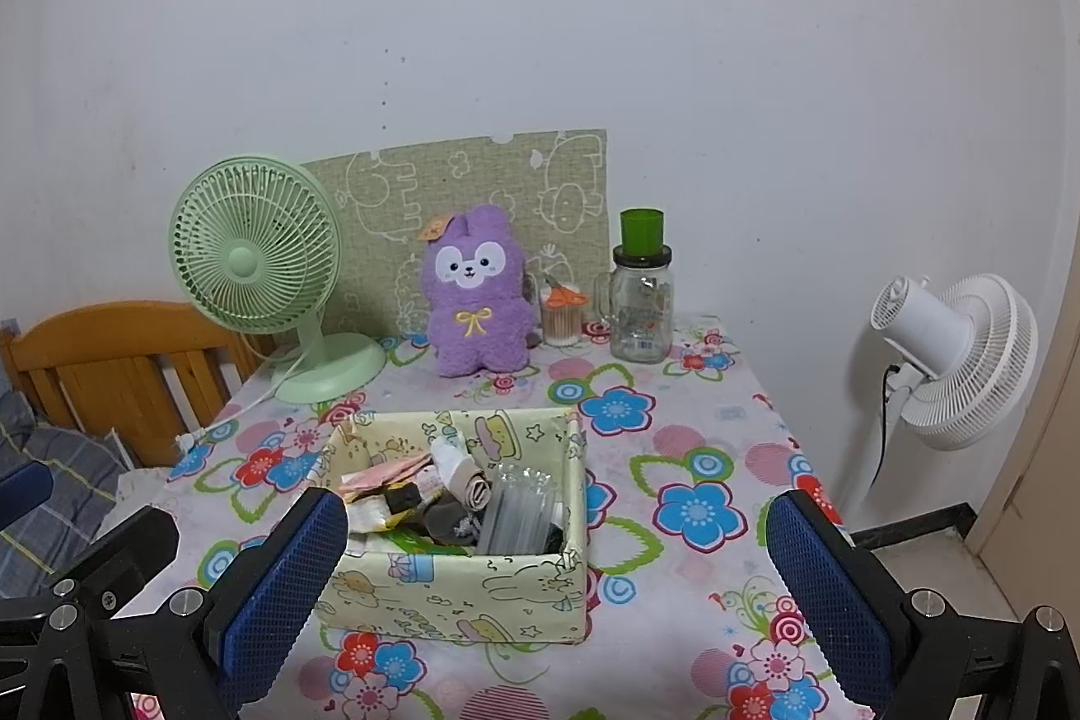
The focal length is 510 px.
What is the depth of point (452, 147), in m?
0.645
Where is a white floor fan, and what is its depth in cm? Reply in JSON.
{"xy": [969, 343], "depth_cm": 56.0}
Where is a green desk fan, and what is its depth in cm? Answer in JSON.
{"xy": [254, 236], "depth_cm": 46.2}
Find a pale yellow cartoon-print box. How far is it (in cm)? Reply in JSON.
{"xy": [424, 596], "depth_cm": 27.3}
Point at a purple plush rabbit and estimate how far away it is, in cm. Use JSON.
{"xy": [479, 324], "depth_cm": 61.7}
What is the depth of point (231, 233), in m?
0.456
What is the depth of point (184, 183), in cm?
63.3
